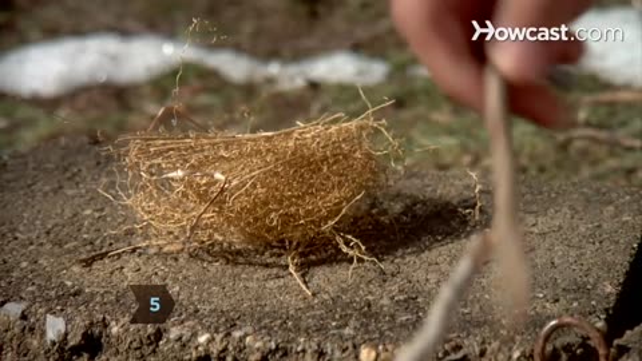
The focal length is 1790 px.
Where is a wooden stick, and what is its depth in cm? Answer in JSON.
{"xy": [506, 197], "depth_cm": 59.9}
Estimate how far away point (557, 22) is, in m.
0.58
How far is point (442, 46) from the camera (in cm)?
58.5
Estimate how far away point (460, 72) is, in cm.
59.3
